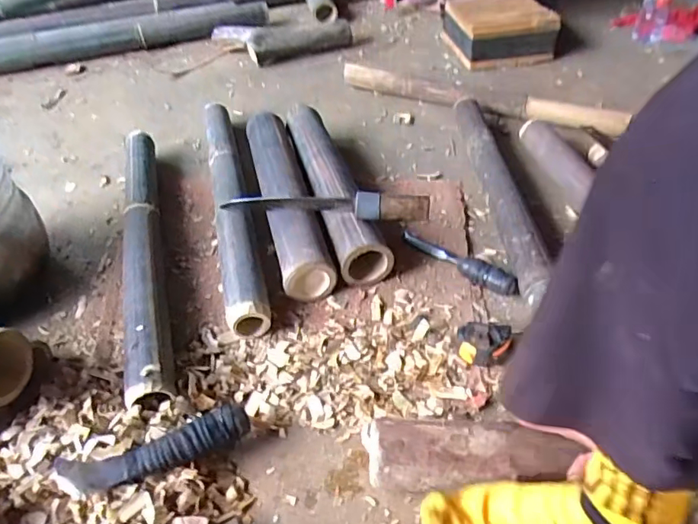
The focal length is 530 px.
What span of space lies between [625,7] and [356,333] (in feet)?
4.103

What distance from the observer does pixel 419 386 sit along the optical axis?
66.1 cm

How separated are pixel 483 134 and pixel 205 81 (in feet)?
2.460

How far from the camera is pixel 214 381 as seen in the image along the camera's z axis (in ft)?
2.175

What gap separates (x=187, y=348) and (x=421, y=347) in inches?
12.39

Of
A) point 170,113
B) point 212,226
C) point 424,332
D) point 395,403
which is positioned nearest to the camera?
point 395,403

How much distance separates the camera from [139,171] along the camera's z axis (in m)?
0.924

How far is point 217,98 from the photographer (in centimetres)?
128.7

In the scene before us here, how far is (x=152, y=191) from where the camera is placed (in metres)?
0.912

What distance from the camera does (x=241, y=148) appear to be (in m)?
1.041

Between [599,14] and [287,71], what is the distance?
79.9 centimetres

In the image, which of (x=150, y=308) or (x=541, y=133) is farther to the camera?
(x=541, y=133)

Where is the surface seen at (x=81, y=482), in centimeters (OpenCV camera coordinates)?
(-27.8, 22.9, 55.2)

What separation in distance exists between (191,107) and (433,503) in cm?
106.2

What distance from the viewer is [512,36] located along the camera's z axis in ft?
4.106

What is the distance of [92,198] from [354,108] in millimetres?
573

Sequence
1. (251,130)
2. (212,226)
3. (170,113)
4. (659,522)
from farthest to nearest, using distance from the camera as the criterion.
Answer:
(170,113)
(251,130)
(212,226)
(659,522)

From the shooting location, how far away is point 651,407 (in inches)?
11.05

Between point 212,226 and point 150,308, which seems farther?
point 212,226

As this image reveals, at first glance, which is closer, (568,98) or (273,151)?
(273,151)

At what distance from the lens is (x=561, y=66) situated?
1268 millimetres

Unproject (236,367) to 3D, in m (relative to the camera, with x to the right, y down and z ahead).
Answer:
(-0.145, 0.137, 0.687)

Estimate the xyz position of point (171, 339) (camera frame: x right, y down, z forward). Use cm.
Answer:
(-23.5, 10.3, 70.5)
